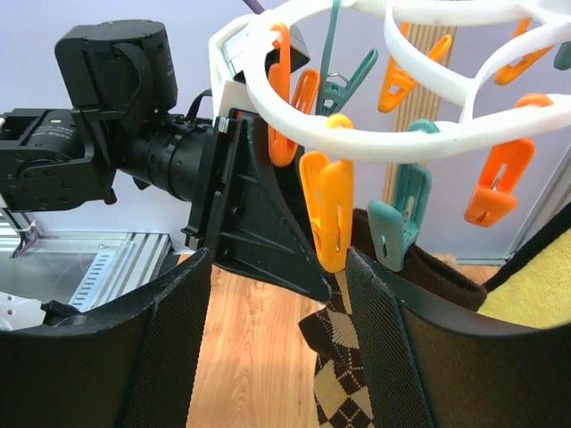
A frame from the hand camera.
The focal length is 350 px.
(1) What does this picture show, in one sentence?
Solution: A wrist or gripper camera view of a white plastic hanging rack with colored clips, with a black robotic gripper next to it and dark fingers at the bottom edge.
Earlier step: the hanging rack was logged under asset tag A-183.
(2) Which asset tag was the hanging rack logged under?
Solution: The hanging rack was logged under A-183.
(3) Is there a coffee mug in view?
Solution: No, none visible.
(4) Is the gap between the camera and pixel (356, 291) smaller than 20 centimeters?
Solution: Yes
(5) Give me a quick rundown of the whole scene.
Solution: A white curved plastic frame with orange, yellow-orange and teal clips hangs across the upper right, with patterned dark and tan fabric and something yellow below it. A black robot arm with a gripper reaches in from the left, and two dark fingers show at the bottom edge. Behind them are a wood-look surface, a metal frame and a pale wall.
